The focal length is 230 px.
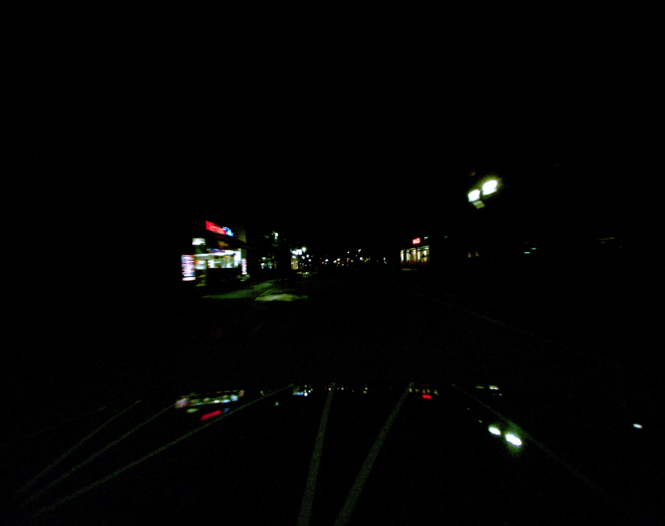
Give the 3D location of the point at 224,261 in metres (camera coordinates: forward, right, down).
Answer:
(18.51, -8.65, -0.30)

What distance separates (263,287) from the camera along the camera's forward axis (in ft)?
57.4

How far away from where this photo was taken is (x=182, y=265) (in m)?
11.1

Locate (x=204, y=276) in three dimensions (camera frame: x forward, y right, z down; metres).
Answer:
(13.06, -7.21, 0.61)

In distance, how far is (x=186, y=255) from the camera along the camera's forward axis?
451 inches

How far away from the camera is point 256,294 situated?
43.3 ft

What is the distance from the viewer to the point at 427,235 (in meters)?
15.0

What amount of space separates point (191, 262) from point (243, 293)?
11.0 ft

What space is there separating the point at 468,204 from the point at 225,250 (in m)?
22.1

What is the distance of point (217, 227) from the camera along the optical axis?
14589 mm

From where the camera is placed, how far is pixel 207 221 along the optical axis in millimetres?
13368

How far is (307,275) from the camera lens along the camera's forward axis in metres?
24.9

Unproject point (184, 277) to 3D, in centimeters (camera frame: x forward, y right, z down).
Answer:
(1112, -709, 56)

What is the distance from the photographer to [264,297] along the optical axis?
1190 cm
